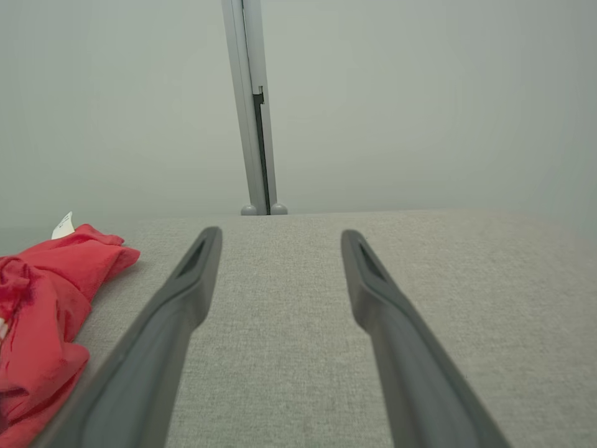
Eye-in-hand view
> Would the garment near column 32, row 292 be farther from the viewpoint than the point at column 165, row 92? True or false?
False
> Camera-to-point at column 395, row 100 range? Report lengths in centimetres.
The point at column 395, row 100 is at a depth of 59 centimeters.
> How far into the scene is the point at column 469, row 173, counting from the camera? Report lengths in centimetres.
Relative to the camera, the point at column 469, row 173 sits at a depth of 65 centimeters.
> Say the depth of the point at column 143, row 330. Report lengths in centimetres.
The point at column 143, row 330 appears at a camera distance of 7 centimeters.
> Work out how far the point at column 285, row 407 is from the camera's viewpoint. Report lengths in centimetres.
The point at column 285, row 407 appears at a camera distance of 18 centimeters.
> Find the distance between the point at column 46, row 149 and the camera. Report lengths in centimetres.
The point at column 46, row 149 sits 66 centimeters from the camera.
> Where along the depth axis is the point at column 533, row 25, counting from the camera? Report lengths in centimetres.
The point at column 533, row 25 has a depth from the camera of 51 centimeters.
